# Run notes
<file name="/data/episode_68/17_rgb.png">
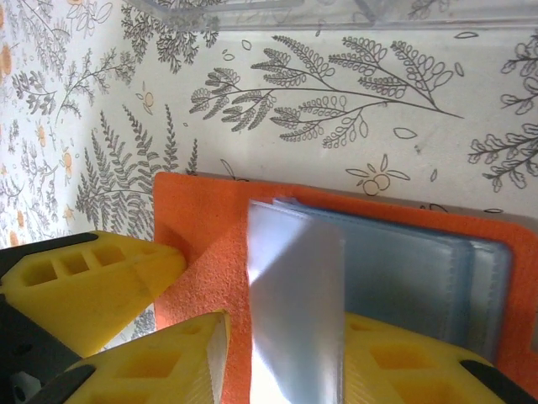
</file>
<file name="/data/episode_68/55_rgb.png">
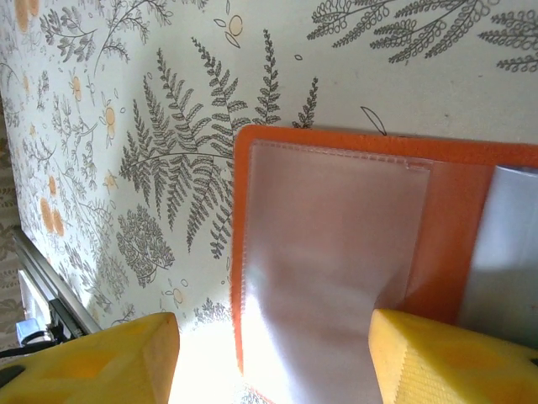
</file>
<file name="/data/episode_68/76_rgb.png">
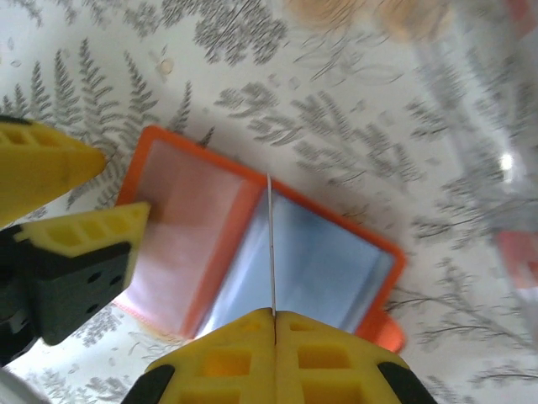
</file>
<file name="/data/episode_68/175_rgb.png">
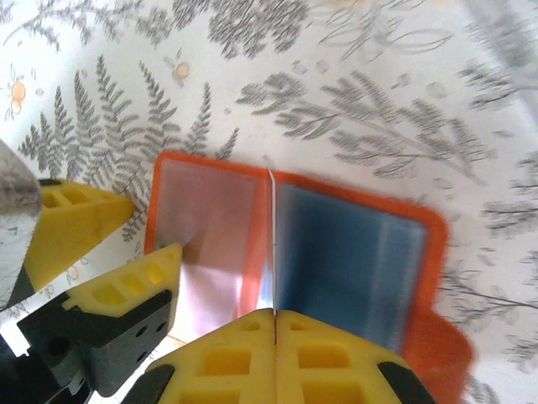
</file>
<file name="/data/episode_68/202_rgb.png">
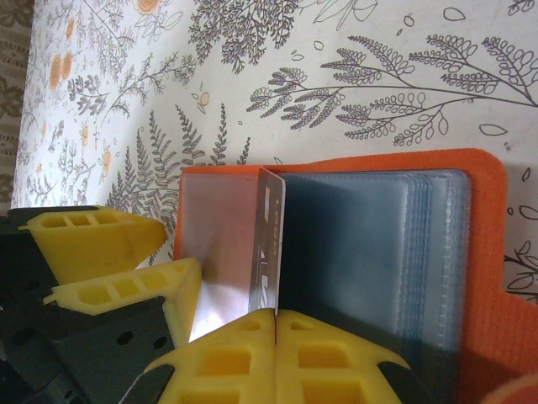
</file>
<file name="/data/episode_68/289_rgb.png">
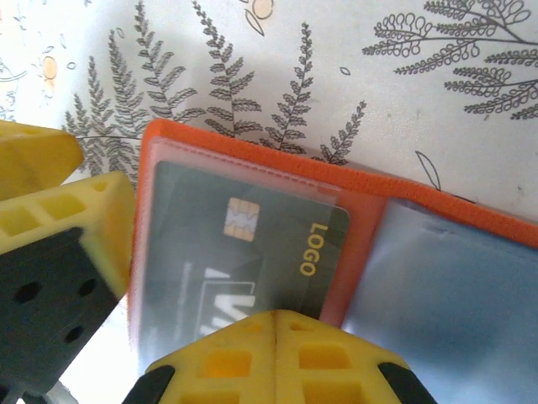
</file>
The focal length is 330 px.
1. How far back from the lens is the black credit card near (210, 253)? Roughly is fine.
Around 0.09 m
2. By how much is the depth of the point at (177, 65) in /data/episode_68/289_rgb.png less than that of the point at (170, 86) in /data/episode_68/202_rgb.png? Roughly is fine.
0.08 m
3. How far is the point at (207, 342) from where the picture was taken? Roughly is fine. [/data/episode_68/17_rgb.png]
Around 0.07 m
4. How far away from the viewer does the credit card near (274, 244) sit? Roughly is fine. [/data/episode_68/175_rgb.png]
Around 0.15 m
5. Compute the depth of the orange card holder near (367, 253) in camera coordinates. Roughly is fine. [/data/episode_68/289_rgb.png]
Around 0.09 m
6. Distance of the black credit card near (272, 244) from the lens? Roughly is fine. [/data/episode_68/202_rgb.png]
Around 0.10 m
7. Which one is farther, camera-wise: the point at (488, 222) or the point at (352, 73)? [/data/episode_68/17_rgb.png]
The point at (352, 73)
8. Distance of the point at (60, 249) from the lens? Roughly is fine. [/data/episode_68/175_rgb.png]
Around 0.16 m
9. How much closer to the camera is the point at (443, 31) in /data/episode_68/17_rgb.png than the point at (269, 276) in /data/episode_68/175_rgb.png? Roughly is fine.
0.07 m
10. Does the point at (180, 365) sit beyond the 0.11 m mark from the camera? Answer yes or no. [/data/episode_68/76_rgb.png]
No
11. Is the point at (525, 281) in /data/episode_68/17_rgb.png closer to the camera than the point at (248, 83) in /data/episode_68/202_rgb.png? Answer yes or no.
Yes
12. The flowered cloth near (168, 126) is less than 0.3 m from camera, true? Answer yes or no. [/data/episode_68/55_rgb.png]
Yes
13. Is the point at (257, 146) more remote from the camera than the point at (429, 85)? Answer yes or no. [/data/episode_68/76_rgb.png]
Yes
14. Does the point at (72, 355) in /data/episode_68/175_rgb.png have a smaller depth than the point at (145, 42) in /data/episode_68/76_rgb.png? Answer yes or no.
Yes
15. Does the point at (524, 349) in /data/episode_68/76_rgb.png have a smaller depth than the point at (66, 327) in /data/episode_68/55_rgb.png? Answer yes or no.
Yes
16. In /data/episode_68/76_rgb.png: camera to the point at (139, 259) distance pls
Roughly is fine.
Around 0.18 m
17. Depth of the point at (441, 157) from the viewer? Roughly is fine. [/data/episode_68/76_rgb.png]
Around 0.15 m
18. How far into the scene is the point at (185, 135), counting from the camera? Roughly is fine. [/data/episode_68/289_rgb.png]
Around 0.09 m
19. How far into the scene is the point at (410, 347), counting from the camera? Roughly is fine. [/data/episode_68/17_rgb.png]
Around 0.07 m
